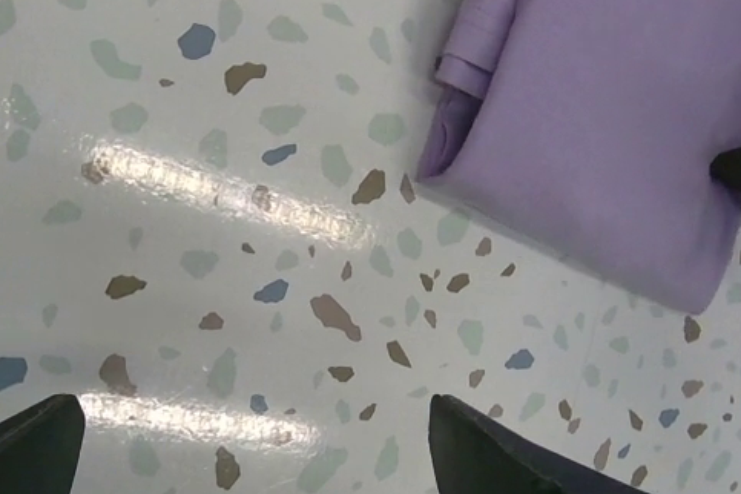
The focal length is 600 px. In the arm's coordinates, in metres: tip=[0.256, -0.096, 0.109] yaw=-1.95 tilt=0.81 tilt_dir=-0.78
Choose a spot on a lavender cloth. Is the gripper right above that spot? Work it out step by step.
Lavender cloth: at (602, 71)
Spot straight below the gripper: (168, 344)
Gap right in the picture ≈ 0.203 m
Gap up in the picture ≈ 0.123 m
Picture right, in the arm's axes = (cos(yaw), sin(yaw)) = (cos(-1.95), sin(-1.95)) = (-0.370, -0.929)
Picture up, in the arm's axes = (-sin(yaw), cos(yaw)) = (0.929, -0.370)
Move = gap right × picture right + gap up × picture up = 0.203 × (-0.370, -0.929) + 0.123 × (0.929, -0.370) = (0.039, -0.234) m
Target = tip + move = (0.256, -0.096) + (0.039, -0.234) = (0.295, -0.330) m
Distance to move = √(0.039² + (-0.234)²) = 0.237 m
Lined up (within 0.02 m)? 0.237 ≥ 0.02, so no
